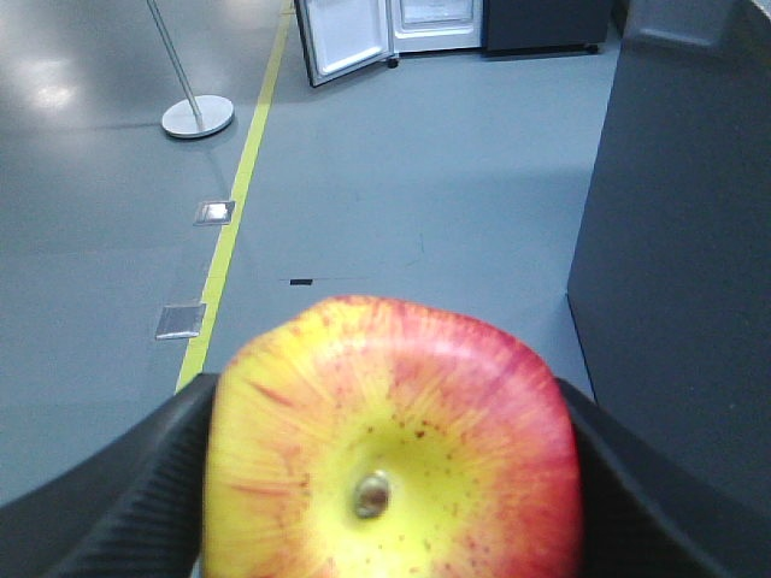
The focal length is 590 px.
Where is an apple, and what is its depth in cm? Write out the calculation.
Position in the image: (392, 438)
Opposite edges: (211, 437), (572, 437)
Apparent span = 572 - 211 = 361 px
Real span ~ 5.7 cm
Distance from the camera = focal length * real span / apparent span = 590 * 5.7 / 361 = 9.3 cm
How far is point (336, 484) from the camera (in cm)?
9.1
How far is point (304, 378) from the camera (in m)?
0.093
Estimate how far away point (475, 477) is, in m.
0.092
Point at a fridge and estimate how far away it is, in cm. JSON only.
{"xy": [349, 35], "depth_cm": 226.3}
